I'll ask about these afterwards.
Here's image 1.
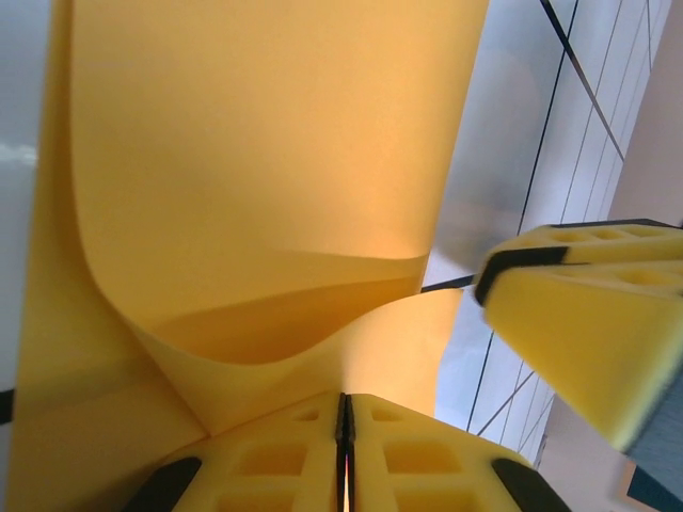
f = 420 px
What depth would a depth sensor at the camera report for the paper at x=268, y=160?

It's roughly 6.6 centimetres from the lens.

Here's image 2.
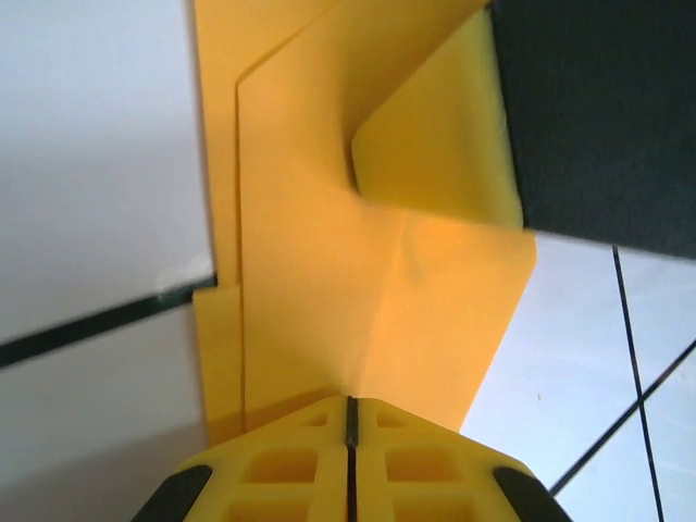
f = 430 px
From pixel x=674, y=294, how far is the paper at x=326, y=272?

I'd say 17.9 centimetres.

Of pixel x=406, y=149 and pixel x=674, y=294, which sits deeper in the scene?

pixel x=674, y=294

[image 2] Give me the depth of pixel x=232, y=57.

I'd estimate 8.3 centimetres.

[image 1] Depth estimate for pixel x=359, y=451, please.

Roughly 6.7 centimetres from the viewpoint.

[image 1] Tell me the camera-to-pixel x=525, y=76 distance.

Its depth is about 14.9 centimetres.

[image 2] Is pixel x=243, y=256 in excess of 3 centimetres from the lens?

yep

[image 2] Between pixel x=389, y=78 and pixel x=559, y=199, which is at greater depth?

Pixel x=389, y=78 is further away.

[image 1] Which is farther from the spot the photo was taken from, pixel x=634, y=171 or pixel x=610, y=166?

Pixel x=634, y=171.

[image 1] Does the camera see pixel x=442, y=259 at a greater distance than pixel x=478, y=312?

nope

